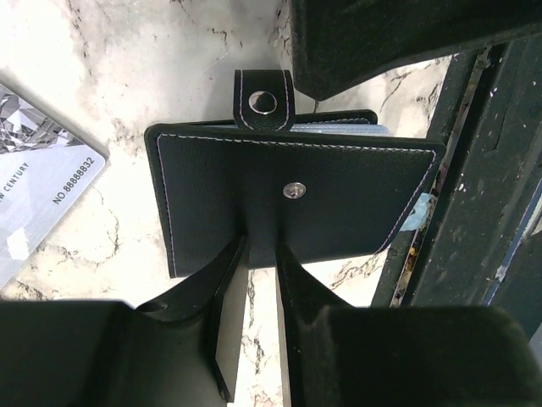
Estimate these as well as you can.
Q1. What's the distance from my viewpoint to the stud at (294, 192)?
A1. About 12.9 cm

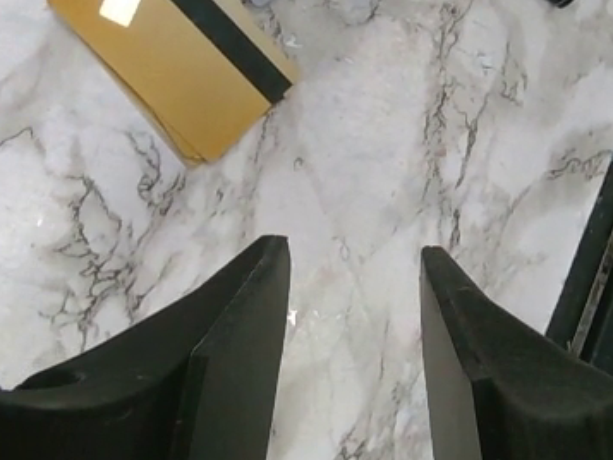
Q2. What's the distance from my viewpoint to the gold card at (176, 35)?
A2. About 27.0 cm

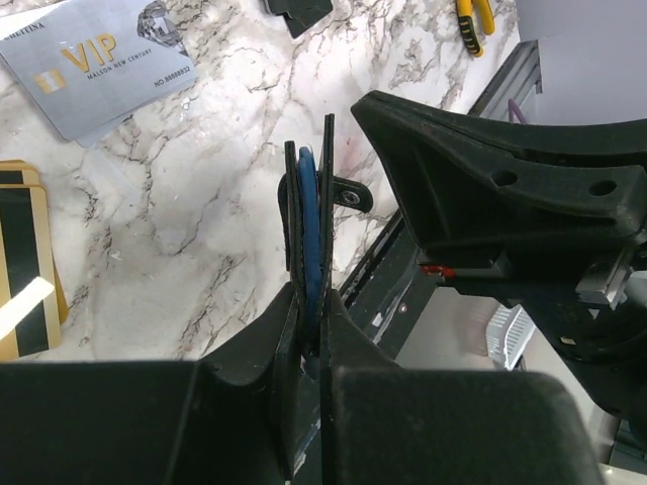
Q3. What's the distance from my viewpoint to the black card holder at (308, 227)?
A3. About 12.3 cm

